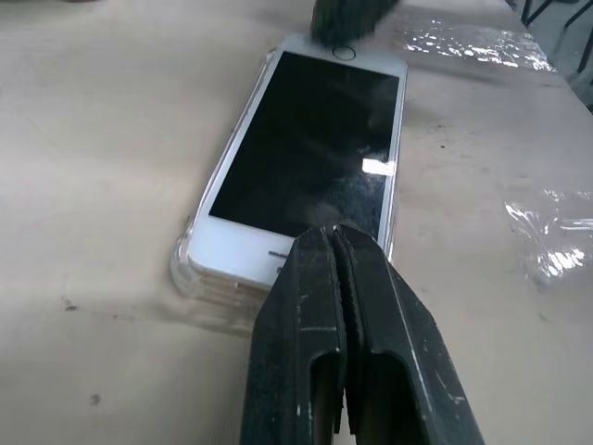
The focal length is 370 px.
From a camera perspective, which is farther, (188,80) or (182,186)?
(188,80)

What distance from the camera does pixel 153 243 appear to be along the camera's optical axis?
0.358ft

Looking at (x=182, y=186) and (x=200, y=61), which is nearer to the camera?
(x=182, y=186)

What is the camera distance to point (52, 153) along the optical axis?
0.126 meters

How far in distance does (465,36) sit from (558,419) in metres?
0.213

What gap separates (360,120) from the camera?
143 millimetres

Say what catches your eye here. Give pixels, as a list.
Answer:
- clear plastic phone case (199, 279)

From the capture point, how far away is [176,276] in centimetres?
10.2

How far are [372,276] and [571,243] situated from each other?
0.102 metres

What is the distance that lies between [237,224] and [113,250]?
3.7cm

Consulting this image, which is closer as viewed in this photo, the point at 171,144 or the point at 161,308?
the point at 161,308

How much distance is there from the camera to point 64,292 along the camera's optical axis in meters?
0.097

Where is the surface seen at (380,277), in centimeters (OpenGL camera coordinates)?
(1.6, -1.0, -7.1)

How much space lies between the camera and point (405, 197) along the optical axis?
0.434 feet

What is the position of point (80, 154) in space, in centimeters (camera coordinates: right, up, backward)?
(-7.7, 2.5, -12.7)

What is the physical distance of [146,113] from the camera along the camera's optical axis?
0.144 metres

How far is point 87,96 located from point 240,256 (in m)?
0.102

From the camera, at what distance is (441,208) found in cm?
13.1
